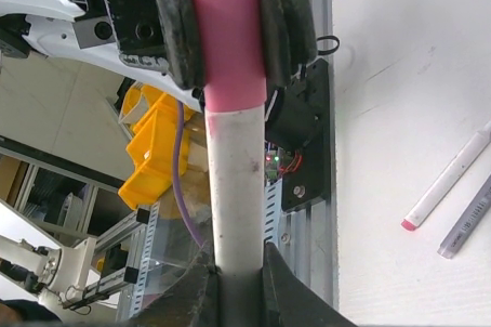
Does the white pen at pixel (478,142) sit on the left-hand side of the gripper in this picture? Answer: No.
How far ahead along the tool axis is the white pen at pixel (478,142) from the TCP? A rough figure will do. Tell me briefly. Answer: Around 15 cm to go.
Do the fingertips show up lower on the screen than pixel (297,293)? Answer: No.
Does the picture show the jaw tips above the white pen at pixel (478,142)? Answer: No.
